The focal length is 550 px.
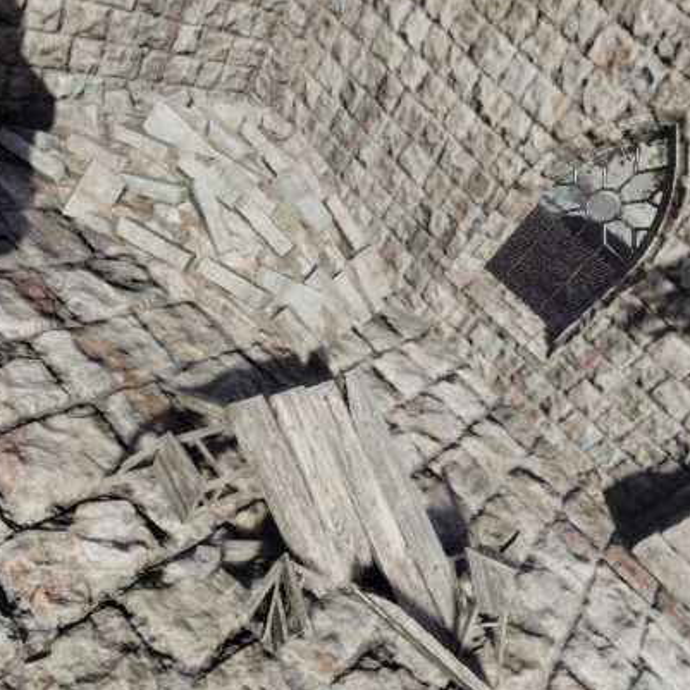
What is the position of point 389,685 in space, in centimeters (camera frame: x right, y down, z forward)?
(39, 297, 442)

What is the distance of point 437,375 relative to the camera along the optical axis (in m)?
8.34

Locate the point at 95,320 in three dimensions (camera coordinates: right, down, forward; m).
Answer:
(-2.58, -0.21, 5.79)

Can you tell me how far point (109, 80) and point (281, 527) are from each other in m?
6.53

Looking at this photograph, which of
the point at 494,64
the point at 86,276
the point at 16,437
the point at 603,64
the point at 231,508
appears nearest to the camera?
the point at 16,437

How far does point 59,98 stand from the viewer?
7556 mm

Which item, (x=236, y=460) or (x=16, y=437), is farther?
(x=236, y=460)

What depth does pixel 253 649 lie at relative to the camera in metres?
4.12

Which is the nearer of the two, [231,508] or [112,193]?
[231,508]

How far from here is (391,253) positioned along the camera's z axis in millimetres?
9373

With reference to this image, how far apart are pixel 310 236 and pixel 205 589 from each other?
5225 millimetres

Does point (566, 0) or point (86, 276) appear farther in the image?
point (566, 0)

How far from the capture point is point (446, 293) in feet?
29.5

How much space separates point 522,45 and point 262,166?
3684mm

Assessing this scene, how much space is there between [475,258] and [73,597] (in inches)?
277

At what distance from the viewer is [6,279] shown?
5584 millimetres

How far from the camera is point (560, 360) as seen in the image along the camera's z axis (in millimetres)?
8153

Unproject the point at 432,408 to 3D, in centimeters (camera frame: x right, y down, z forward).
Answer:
(123, 93, 766)

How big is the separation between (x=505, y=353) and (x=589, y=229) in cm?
1542

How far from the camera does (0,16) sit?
6489 millimetres

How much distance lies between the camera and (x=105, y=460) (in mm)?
4743

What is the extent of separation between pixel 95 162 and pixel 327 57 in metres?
4.32

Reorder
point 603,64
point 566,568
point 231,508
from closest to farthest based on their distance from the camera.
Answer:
point 231,508 → point 566,568 → point 603,64
